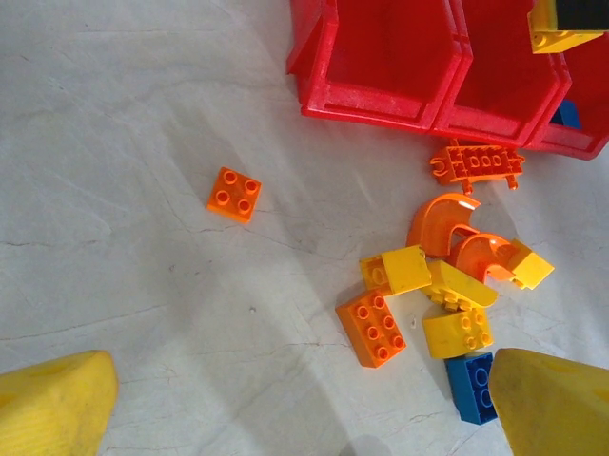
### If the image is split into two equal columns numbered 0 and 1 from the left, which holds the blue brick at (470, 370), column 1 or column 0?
Column 1.

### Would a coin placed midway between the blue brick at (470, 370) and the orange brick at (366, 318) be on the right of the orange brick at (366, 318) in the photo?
Yes.

